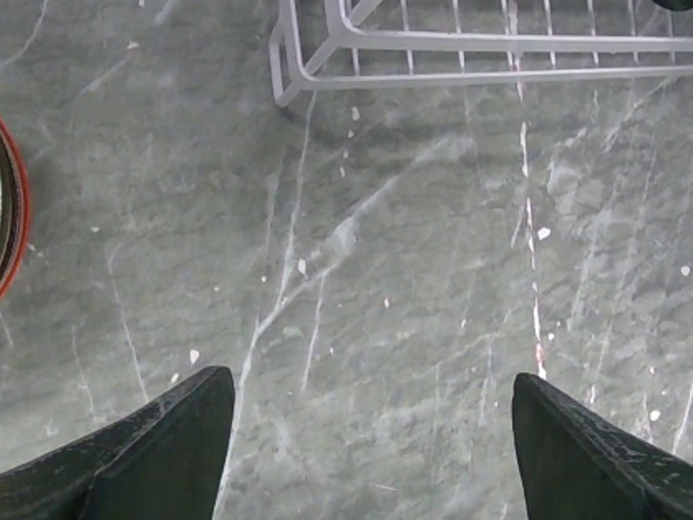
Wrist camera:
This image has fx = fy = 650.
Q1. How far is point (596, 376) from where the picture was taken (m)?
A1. Approximately 0.383 metres.

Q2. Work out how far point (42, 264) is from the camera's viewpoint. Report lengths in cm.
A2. Roughly 28.6 centimetres.

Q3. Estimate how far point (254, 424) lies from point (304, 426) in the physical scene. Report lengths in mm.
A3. It comes to 25 millimetres.

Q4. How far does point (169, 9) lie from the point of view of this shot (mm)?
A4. 307 millimetres from the camera.

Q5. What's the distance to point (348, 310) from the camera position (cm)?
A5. 33.2 centimetres.

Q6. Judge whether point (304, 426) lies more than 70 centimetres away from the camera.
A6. No.

